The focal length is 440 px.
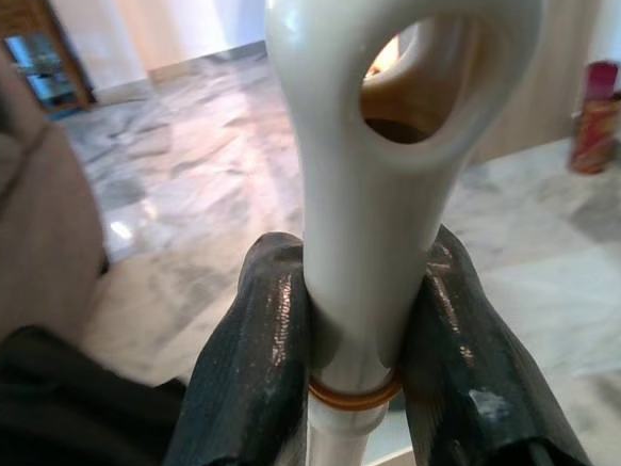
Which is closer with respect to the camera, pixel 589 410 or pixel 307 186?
pixel 307 186

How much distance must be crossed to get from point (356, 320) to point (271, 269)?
18mm

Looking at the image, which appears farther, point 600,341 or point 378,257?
point 600,341

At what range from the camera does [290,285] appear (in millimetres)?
74

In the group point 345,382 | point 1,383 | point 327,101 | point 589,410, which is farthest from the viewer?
point 589,410

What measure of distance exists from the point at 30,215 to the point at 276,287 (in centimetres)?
99.7

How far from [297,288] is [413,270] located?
0.064 feet

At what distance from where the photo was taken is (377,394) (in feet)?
0.287

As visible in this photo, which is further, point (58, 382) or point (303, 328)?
point (58, 382)

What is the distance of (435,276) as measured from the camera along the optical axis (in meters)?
0.072

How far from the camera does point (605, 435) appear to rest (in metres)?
0.776

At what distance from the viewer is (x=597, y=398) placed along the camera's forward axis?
0.814 meters

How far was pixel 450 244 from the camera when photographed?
83mm

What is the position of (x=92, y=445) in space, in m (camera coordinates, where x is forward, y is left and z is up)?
(0.678, 0.338, -0.328)

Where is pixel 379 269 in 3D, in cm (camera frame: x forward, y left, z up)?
(6.5, -1.0, -0.5)

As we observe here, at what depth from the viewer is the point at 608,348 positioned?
2.858 ft

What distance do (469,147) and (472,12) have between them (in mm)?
19

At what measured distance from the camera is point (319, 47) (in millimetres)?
60

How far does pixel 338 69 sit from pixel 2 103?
1.165m

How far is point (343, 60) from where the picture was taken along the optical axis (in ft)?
0.197

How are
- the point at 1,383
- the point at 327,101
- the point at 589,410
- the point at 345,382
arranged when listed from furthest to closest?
the point at 589,410 → the point at 1,383 → the point at 345,382 → the point at 327,101

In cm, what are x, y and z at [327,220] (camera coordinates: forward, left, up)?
(6.3, -0.2, 0.2)

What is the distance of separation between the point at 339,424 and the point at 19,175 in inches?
40.51
